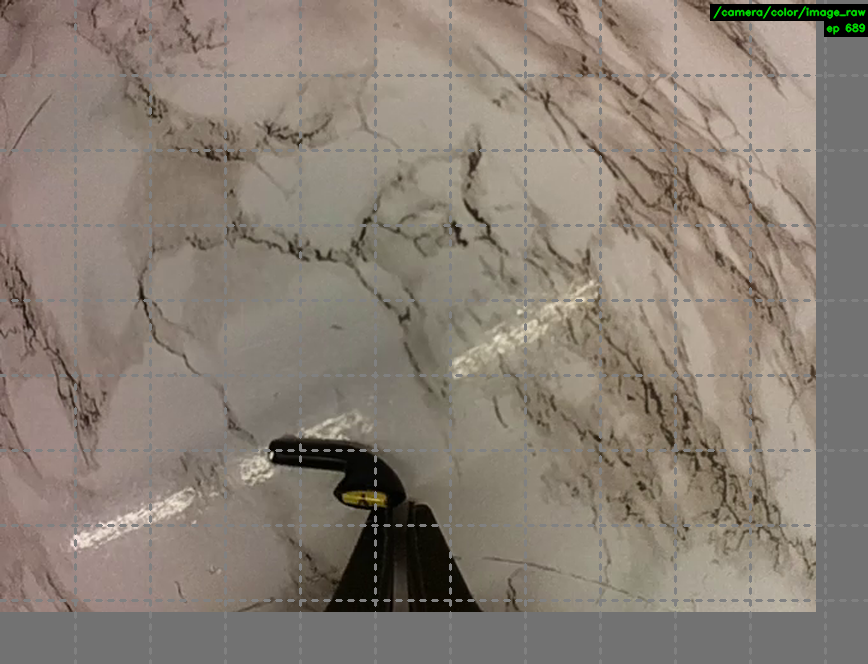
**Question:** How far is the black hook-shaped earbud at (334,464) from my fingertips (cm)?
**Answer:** Approximately 2.1 centimetres

